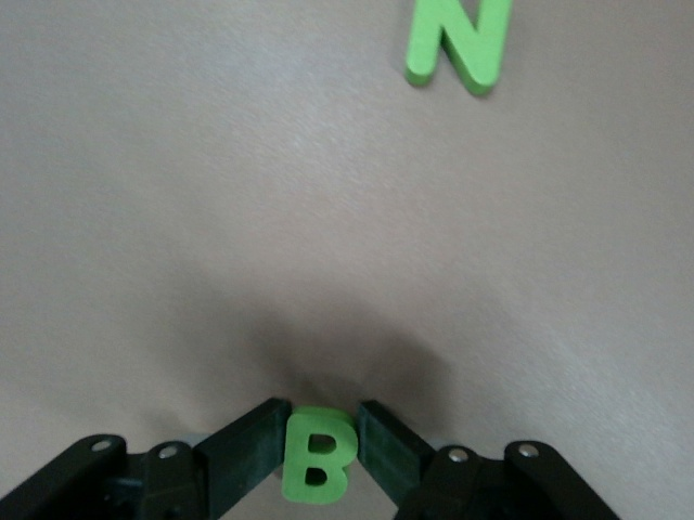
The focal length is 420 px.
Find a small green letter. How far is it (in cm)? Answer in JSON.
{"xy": [441, 22], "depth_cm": 13.2}
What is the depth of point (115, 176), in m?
0.14
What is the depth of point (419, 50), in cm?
13.2
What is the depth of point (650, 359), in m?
0.15
